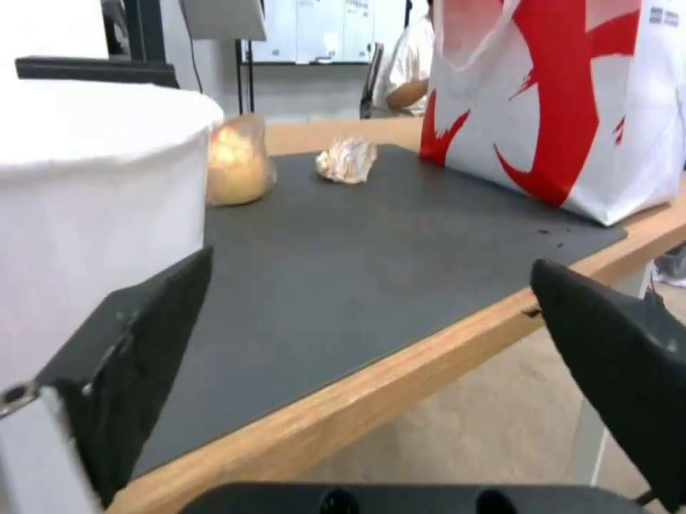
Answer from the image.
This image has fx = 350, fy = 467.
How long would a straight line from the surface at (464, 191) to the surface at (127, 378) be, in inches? 16.7 in
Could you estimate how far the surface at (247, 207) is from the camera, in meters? 0.361 m
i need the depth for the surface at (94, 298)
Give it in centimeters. 13.1 cm
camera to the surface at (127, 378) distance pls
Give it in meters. 0.071 m
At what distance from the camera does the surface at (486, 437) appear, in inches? 47.4 in
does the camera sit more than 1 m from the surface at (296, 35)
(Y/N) Y
